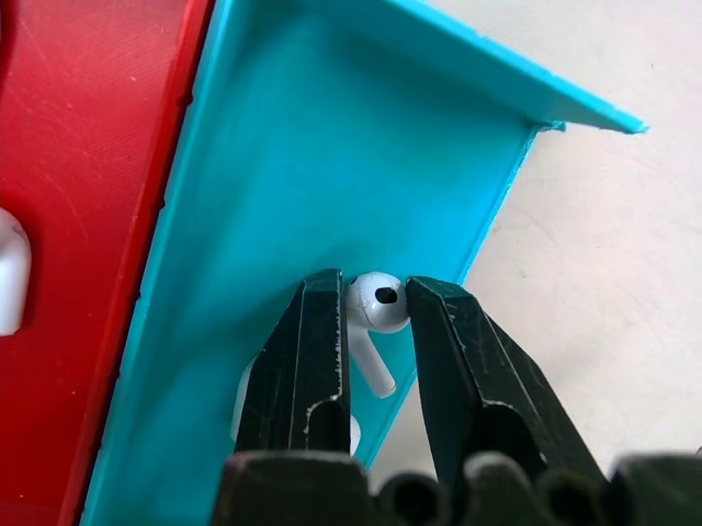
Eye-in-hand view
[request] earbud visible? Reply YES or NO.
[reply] YES
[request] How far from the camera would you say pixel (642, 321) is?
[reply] 13.5 cm
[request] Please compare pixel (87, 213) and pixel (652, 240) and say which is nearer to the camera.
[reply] pixel (87, 213)
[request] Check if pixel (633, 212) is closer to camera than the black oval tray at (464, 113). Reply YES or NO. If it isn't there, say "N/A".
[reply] N/A
